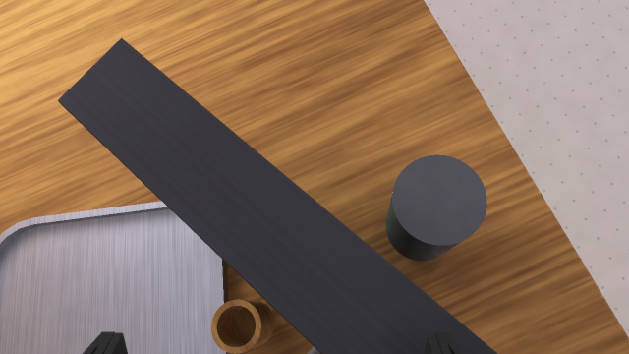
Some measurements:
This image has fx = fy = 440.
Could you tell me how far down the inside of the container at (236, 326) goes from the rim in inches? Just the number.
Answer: 1.3
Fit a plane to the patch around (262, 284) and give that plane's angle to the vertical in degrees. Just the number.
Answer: 90
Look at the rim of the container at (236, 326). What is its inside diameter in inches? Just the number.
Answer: 1.0
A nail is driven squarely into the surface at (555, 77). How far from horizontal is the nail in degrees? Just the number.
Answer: 90
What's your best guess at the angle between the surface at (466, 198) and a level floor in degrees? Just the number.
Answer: 0
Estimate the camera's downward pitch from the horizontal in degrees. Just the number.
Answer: 73
